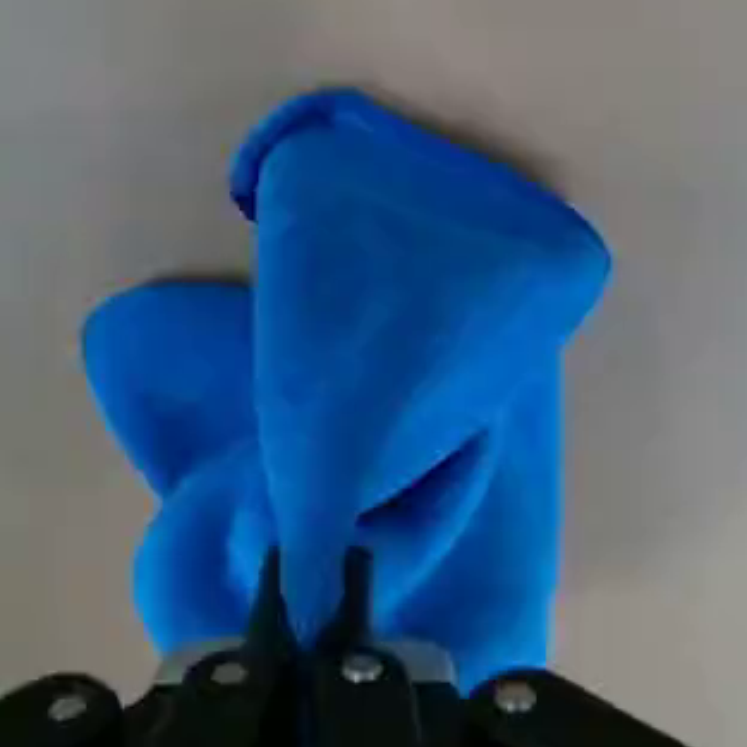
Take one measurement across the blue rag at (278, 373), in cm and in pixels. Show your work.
True span ≈ 13.9 cm
Edges: (85, 342), (560, 420)
Apparent span = √((560 − 85)² + (420 − 342)²) = 481 px
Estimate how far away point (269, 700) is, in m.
0.10
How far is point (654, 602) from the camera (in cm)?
29.1
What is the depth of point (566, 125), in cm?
24.6
